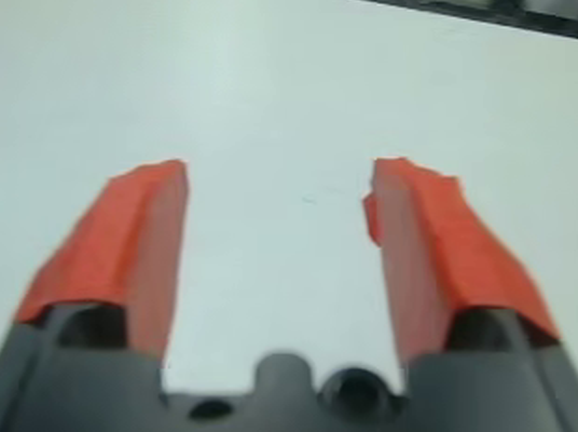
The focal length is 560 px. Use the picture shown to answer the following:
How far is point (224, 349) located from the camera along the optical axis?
0.636 feet

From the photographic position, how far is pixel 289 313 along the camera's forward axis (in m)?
0.214

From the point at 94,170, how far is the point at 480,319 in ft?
0.817

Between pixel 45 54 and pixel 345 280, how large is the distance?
0.308 m

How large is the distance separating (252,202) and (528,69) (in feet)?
1.237

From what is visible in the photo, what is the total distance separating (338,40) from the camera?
1.750ft

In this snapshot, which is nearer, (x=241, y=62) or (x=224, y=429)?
(x=224, y=429)

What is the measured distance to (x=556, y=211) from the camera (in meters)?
0.316

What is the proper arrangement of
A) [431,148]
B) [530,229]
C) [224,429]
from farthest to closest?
[431,148] > [530,229] > [224,429]

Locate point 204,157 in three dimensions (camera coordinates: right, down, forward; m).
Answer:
(-0.048, -0.033, 0.313)

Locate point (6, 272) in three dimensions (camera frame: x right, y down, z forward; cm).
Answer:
(-11.0, 2.2, 21.3)

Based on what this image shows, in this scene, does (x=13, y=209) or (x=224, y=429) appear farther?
(x=13, y=209)

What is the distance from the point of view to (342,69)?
0.467 meters

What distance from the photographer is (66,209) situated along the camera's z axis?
25.3 cm

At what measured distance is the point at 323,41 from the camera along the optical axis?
1.713 ft

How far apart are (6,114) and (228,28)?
0.252 metres

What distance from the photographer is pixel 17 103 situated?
33.7 cm

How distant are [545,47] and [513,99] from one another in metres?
0.199

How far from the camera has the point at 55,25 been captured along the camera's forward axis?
0.469 meters

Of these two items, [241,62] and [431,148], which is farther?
[241,62]

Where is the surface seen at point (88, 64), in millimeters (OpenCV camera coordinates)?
(-148, -112, 409)

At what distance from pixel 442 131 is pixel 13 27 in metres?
0.350

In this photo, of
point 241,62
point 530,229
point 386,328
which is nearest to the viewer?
point 386,328
